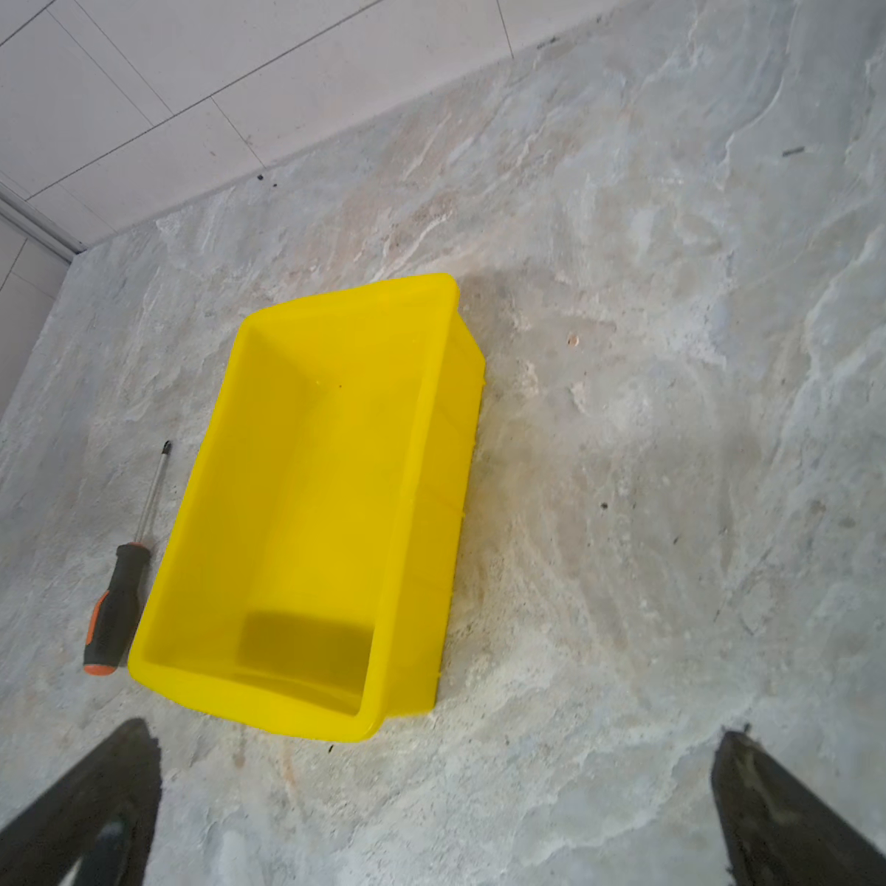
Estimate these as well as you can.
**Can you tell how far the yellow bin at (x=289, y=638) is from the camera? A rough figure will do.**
About 34cm

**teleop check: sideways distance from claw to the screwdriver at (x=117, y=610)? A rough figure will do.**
Left: 28cm

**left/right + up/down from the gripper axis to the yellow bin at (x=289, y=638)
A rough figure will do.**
Left: 12cm and down: 17cm

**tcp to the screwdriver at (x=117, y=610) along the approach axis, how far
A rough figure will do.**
About 25cm

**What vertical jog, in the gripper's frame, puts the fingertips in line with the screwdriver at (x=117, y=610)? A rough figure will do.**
Down: 19cm

